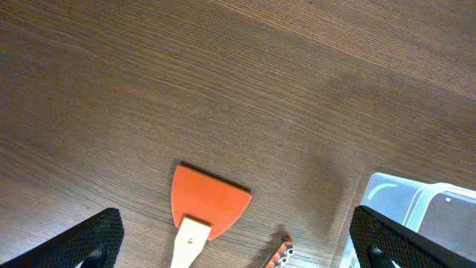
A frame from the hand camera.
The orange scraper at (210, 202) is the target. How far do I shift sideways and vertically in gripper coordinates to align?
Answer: It's 3.4 centimetres to the left and 12.9 centimetres down in the gripper's frame.
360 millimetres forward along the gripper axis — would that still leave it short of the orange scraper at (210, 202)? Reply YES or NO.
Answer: NO
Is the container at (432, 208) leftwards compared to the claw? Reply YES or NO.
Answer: NO
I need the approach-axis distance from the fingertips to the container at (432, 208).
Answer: Something like 16.3 centimetres.
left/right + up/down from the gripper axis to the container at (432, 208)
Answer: The sideways and vertical offset from the gripper's axis to the container at (432, 208) is 24.7 centimetres to the right and 14.6 centimetres down.
